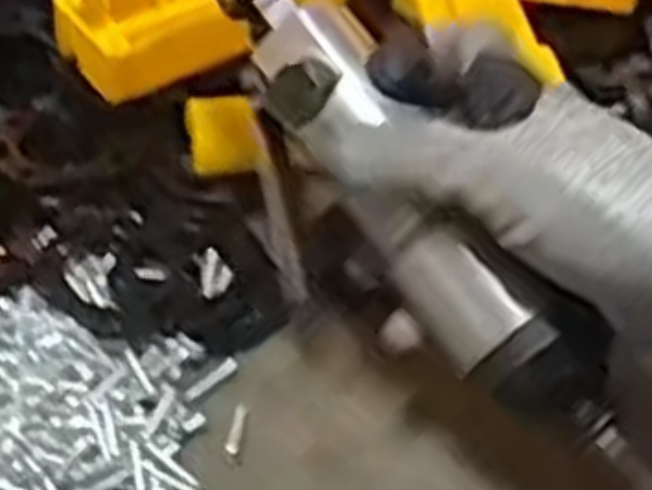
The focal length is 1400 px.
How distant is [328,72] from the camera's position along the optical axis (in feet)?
1.375

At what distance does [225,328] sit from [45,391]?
0.228 feet

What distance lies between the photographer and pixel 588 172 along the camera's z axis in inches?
14.54

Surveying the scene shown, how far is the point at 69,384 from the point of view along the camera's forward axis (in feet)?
1.466

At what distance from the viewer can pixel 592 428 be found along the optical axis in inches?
15.68

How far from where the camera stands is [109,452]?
439 mm

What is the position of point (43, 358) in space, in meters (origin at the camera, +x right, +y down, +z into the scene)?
(-0.093, 0.037, 0.454)

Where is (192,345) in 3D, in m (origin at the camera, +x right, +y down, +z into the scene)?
(-0.046, 0.034, 0.476)

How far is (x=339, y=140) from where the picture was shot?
0.418 metres

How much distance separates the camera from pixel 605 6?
1.843 feet

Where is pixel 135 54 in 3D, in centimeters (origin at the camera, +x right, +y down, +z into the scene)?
(-7.0, -7.0, 51.9)

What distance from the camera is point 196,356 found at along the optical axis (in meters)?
0.475

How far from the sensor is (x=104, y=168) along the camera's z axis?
20.17 inches
